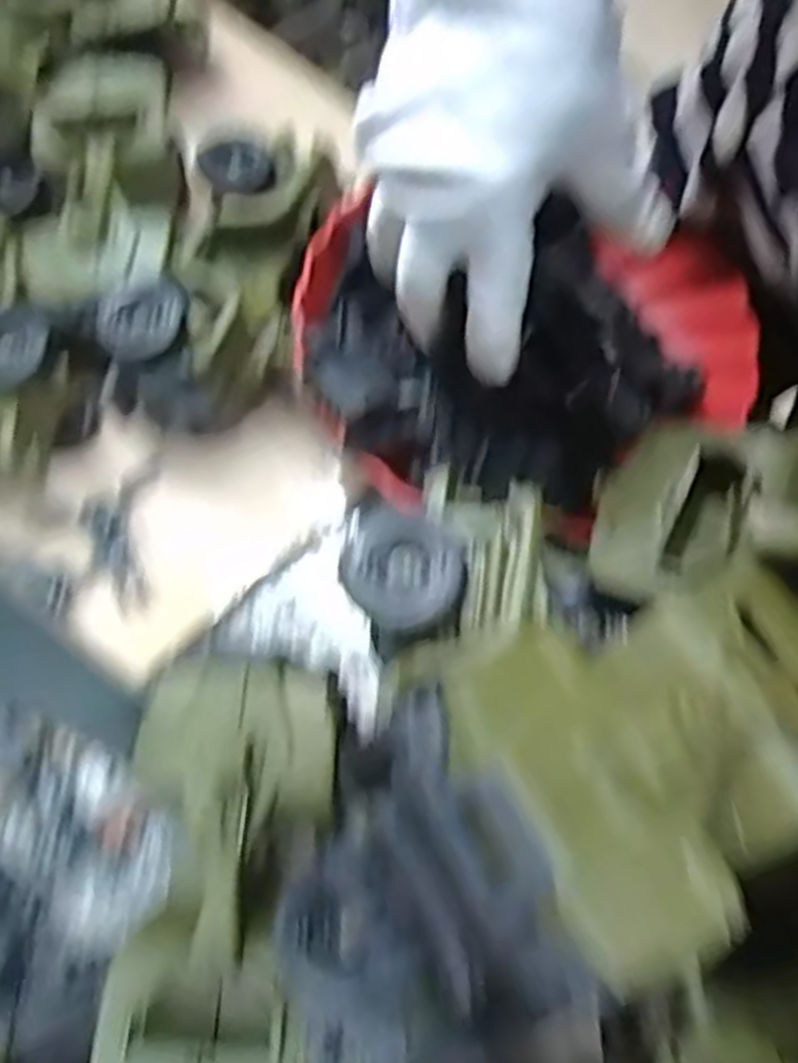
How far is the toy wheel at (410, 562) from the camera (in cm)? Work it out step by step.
Edges: (389, 505), (389, 633)
True size ≈ 4.4 cm
Size in pixels = 633 - 505 = 128 px
Focal length ≈ 800 px
Depth = focal length × true size / size in pixels = 800 × 4.4 / 128 = 27.5 cm
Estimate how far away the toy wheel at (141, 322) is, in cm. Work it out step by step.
Edges: (94, 319), (186, 319)
True size ≈ 4.6 cm
Size in pixels = 186 - 94 = 92 px
Depth = focal length × true size / size in pixels = 800 × 4.6 / 92 = 40.0 cm
